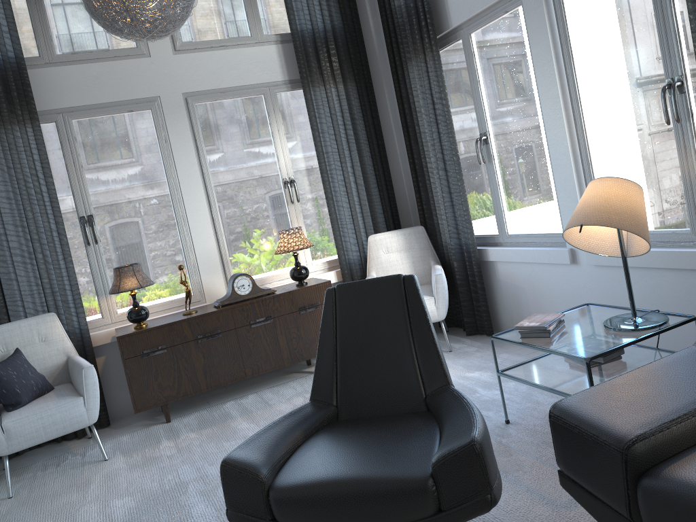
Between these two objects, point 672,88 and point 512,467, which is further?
point 672,88

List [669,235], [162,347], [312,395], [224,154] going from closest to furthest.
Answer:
[312,395]
[669,235]
[162,347]
[224,154]

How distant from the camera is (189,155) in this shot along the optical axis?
4.24 m

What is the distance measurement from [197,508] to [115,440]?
1.32m

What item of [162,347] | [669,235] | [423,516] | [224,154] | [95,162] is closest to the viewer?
[423,516]

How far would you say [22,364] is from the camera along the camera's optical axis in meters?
3.37

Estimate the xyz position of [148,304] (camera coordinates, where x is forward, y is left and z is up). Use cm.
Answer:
(415, 137, -46)

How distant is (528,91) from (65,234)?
9.77 ft

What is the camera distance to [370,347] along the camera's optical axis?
2.28m

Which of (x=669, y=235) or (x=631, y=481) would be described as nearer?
(x=631, y=481)

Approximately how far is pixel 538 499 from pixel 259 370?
87.2 inches

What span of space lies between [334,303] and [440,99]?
2.20 meters

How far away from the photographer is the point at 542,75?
3.30 meters

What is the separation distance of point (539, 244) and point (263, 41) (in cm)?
245

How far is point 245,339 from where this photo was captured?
3.87m

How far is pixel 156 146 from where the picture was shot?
4176 millimetres

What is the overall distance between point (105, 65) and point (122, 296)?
155cm

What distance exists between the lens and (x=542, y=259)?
3583 mm

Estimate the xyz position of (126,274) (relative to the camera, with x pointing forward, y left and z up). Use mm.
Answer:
(3661, 1349, -231)

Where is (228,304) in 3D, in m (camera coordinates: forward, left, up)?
(3.95, 0.79, -0.45)

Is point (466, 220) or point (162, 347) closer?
point (162, 347)

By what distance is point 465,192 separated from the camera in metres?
4.06

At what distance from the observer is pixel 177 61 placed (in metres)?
4.22
